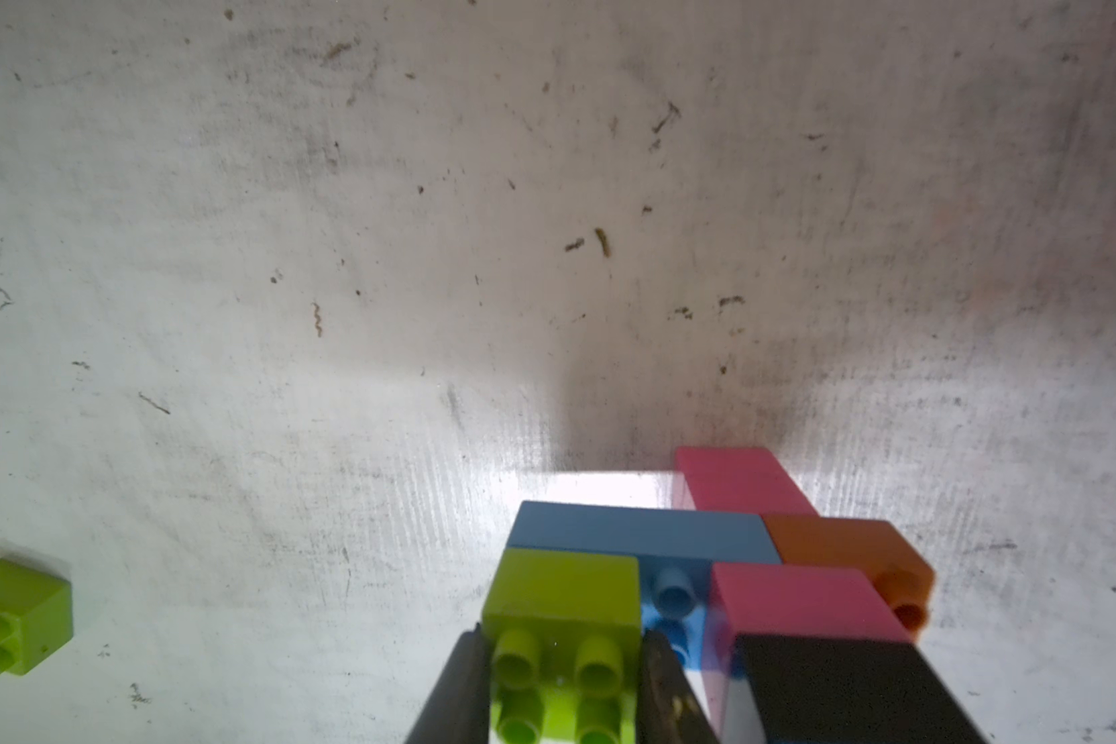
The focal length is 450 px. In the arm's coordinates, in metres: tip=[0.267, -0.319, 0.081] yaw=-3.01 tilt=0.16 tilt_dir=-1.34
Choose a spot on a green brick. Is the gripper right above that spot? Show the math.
Green brick: pixel (563, 598)
Spot straight below the gripper: (563, 655)
Gap right in the picture ≈ 0.001 m
Gap up in the picture ≈ 0.015 m
Picture right, in the arm's axes = (cos(yaw), sin(yaw)) = (cos(-3.01), sin(-3.01)) = (-0.991, -0.131)
Picture up, in the arm's axes = (-sin(yaw), cos(yaw)) = (0.131, -0.991)
Move = gap right × picture right + gap up × picture up = 0.001 × (-0.991, -0.131) + 0.015 × (0.131, -0.991) = (0.001, -0.015) m
Goal = tip + move = (0.267, -0.319) + (0.001, -0.015) = (0.268, -0.334) m
Distance to move = √(0.001² + (-0.015)²) = 0.015 m
Lined up (within 0.02 m)? 0.015 < 0.02, so yes
